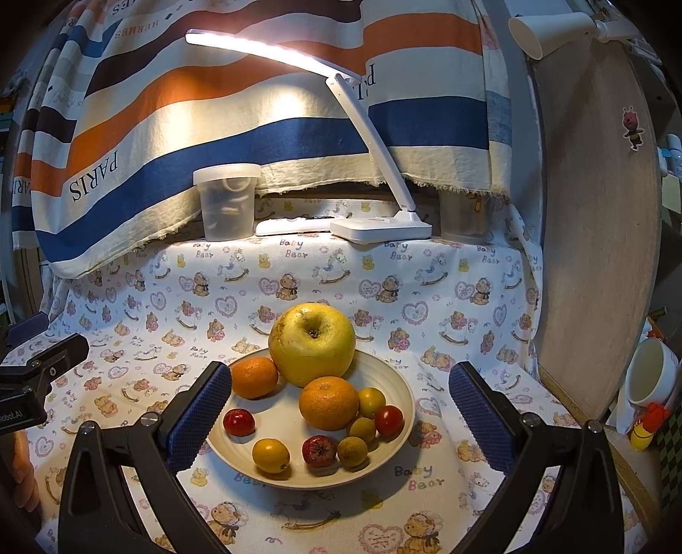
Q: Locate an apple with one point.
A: (312,343)
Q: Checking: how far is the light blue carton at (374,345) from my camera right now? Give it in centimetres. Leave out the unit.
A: not in view
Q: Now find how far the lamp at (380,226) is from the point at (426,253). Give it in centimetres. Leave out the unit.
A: 7.0
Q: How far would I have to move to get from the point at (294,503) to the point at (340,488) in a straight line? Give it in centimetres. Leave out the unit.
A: 3.6
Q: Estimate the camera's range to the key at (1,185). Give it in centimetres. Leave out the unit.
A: no key in this image
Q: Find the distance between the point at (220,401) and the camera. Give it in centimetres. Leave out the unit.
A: 8.9
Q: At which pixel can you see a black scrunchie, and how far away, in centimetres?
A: not in this picture
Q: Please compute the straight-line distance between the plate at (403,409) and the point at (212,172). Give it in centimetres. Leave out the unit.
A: 36.3
